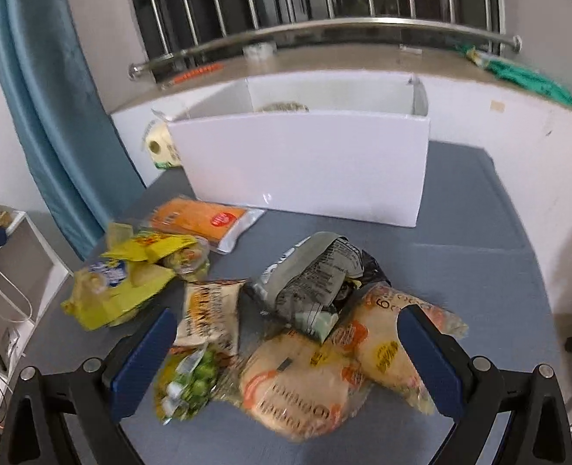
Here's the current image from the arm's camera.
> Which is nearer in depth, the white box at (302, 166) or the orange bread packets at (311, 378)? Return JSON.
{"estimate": "orange bread packets"}
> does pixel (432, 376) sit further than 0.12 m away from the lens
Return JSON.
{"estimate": false}
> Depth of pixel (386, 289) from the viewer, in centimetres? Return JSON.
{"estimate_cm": 19.5}
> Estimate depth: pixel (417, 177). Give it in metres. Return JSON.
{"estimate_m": 0.218}
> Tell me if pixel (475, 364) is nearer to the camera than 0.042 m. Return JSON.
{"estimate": false}
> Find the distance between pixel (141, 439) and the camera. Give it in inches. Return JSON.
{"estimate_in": 5.5}
